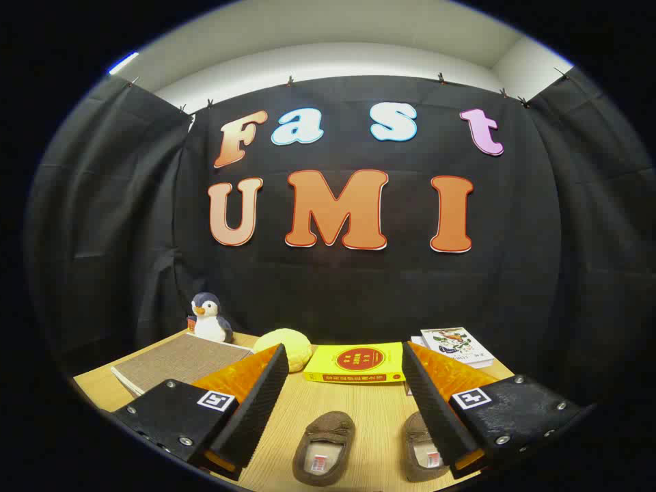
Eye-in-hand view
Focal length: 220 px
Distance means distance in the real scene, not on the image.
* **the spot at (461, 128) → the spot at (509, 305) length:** 33 in
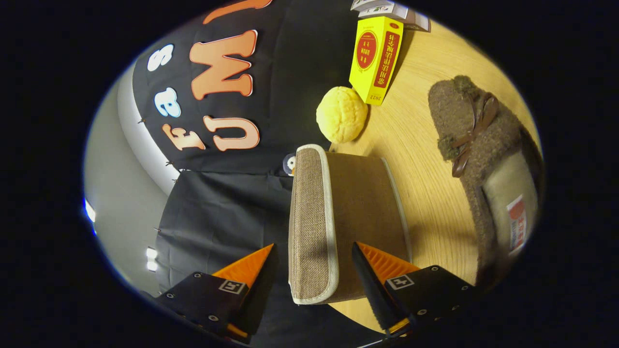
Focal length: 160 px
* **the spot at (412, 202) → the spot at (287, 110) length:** 26 in
